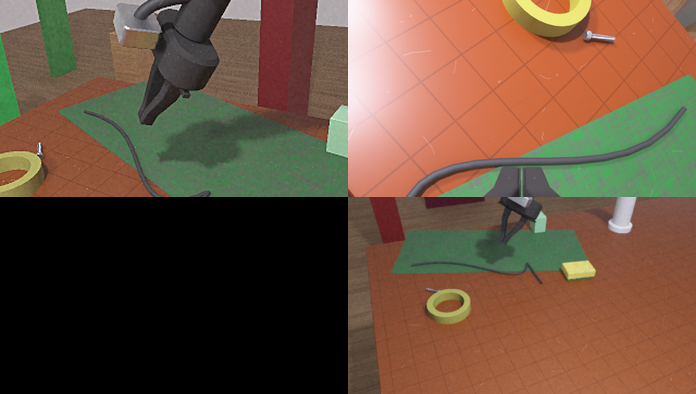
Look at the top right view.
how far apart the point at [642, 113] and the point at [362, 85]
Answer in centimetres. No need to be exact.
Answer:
30cm
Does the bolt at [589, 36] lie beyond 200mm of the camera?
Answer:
Yep
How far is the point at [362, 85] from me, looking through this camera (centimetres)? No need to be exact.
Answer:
20cm
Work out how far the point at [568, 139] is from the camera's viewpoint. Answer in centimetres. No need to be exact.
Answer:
25cm
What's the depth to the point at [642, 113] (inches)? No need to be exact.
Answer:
12in
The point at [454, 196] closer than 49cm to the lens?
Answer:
Yep
